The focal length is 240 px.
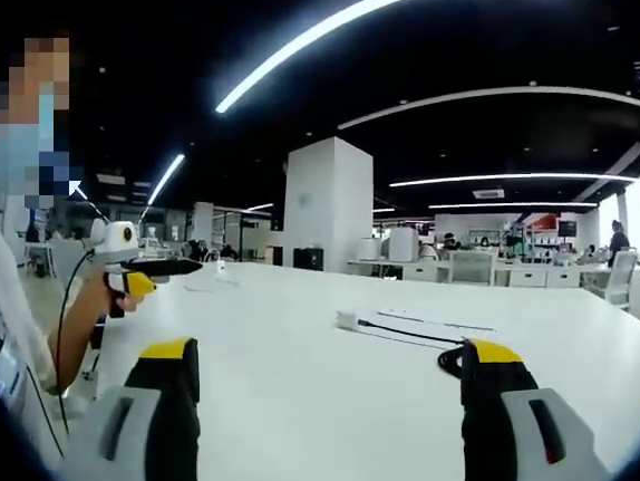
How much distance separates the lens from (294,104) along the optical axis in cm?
273.3

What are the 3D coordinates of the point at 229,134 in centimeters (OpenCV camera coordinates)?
(-149.1, -172.0, 336.5)

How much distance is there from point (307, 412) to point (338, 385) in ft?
0.210

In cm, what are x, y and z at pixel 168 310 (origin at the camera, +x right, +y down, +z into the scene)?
(-36.3, 16.6, 46.2)

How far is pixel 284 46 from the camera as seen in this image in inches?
59.80

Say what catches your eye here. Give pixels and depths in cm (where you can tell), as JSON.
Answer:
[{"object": "cable", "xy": [433, 338]}, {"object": "adapter", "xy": [346, 320], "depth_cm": 44.3}]

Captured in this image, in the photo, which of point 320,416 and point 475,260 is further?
point 475,260

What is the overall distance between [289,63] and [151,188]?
522.9cm

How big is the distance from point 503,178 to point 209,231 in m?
7.283

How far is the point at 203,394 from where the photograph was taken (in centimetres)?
19.1

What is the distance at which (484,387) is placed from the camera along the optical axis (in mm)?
61

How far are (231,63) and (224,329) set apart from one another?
2683 millimetres

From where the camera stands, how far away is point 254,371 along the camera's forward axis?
0.264 metres

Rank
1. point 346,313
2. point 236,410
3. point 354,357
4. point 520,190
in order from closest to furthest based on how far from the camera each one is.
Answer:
point 236,410 < point 354,357 < point 346,313 < point 520,190

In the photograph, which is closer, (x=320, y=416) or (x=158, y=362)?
(x=158, y=362)

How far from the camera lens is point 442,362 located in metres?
0.265

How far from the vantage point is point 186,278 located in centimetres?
94.5

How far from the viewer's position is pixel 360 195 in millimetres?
3675
